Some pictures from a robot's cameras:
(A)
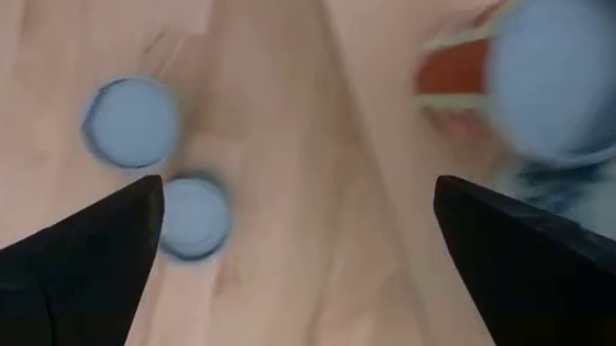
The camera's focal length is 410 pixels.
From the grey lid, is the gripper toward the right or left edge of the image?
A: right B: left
A
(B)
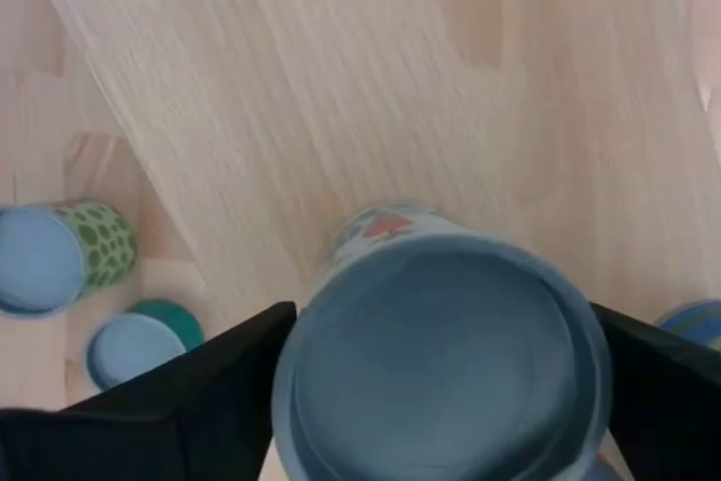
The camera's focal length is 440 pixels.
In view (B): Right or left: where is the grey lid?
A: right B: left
B
